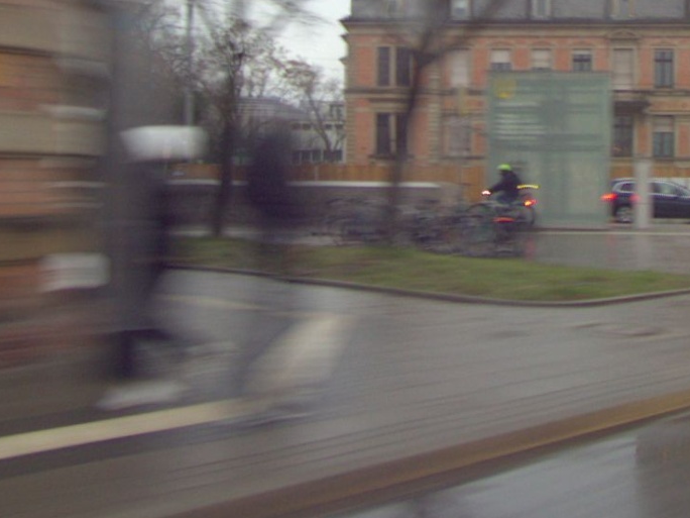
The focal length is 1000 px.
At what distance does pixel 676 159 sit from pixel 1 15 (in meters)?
60.4

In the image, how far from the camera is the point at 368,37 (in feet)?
207

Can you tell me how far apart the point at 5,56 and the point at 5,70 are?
9cm

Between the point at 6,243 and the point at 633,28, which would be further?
the point at 633,28

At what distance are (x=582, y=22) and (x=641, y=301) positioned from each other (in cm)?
5427

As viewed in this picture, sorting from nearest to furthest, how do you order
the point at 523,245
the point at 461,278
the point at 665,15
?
1. the point at 461,278
2. the point at 523,245
3. the point at 665,15

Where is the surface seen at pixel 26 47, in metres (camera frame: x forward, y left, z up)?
(6.71, 2.11, 1.36)

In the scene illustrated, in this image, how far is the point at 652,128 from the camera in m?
62.1

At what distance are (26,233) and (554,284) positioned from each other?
6.95 meters

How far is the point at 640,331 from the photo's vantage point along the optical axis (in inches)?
354

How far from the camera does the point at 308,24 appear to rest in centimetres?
1982

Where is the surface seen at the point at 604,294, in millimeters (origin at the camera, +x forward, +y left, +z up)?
(11445, -2999, -385)

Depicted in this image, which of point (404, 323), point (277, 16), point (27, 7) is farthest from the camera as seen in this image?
point (277, 16)

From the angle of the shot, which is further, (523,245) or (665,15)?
(665,15)

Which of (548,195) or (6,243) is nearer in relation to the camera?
(6,243)

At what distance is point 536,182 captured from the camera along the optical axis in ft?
87.7

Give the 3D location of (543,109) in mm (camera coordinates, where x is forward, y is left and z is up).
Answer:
(26543, -5383, 3869)

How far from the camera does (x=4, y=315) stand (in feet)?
22.2

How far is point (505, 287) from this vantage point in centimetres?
1219

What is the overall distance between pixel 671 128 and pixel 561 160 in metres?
39.3

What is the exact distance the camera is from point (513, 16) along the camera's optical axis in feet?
204

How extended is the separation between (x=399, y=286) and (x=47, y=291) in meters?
5.99

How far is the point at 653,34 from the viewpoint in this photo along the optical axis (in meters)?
61.7
